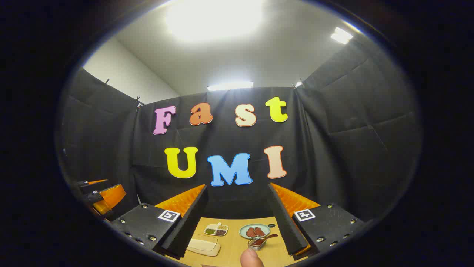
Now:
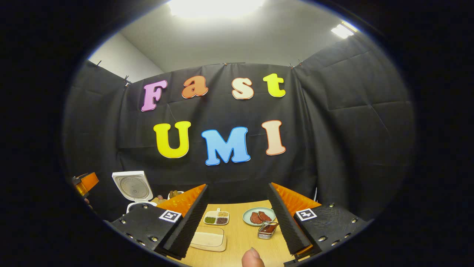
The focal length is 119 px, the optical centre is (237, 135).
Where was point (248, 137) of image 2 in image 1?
[250, 162]
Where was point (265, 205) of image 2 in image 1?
[262, 222]
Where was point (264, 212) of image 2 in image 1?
[260, 228]
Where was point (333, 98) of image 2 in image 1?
[333, 120]
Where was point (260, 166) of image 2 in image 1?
[261, 188]
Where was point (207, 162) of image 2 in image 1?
[212, 183]
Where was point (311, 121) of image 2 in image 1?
[312, 144]
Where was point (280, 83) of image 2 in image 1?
[282, 107]
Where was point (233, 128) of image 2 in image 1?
[237, 154]
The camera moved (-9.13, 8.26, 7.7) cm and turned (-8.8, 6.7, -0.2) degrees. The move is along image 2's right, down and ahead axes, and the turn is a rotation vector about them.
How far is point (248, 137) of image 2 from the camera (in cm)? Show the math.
In image 1: (250, 162)
Lens distortion: small
With the camera's turn undone = (250, 162) rotated by (8.8, -6.7, 0.2) degrees = (236, 143)
Shift in x = 236 - 248 = -12 px
Pixels from centre = 236 - 237 = -1 px
Depth = (focal length * move right - pixels from centre * move ahead) / shift = (119 * (-9.13) - (-1) * 7.7) / (-12) = (-1086.47 - (-7.7)) / (-12) = -1078.77 / (-12) = 89.9 cm
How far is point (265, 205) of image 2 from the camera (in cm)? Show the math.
In image 1: (262, 222)
Lens distortion: too large to triangulate
Depth: about 68.2 cm
